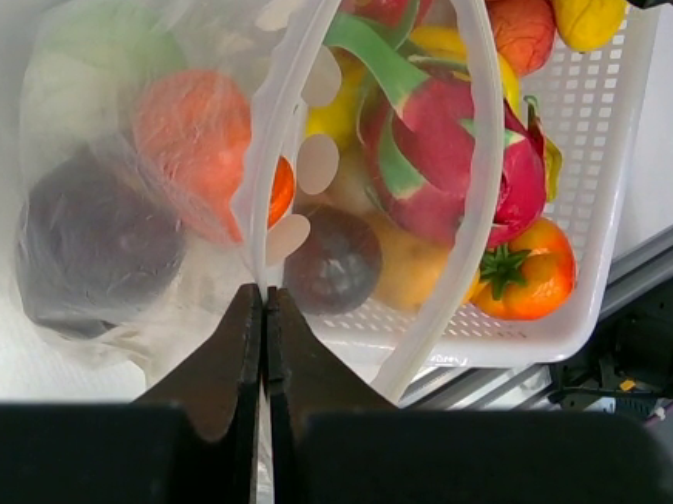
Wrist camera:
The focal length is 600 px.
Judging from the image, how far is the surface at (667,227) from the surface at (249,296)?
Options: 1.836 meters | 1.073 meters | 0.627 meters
0.627 meters
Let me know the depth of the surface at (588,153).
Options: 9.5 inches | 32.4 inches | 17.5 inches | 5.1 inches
17.5 inches
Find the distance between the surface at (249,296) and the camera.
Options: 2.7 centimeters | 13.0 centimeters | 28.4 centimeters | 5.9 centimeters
13.0 centimeters
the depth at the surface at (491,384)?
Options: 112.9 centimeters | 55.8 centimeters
55.8 centimeters
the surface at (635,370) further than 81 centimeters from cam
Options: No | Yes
No
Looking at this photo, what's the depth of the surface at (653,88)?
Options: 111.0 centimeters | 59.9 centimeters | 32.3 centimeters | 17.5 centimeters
59.9 centimeters
